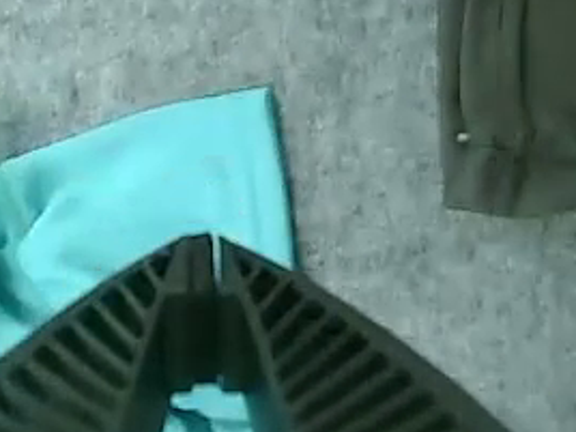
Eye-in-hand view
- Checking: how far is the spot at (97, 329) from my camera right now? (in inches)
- 4.6 inches
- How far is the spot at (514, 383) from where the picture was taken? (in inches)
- 12.0 inches
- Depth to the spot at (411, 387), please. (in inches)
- 4.0 inches
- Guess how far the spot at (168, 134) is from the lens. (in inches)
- 13.0 inches
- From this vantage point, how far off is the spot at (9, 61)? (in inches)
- 13.8 inches
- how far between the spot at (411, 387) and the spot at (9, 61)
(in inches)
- 11.1 inches
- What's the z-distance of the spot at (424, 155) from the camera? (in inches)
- 12.4 inches
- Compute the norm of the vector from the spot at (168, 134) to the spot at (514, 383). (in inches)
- 5.4 inches
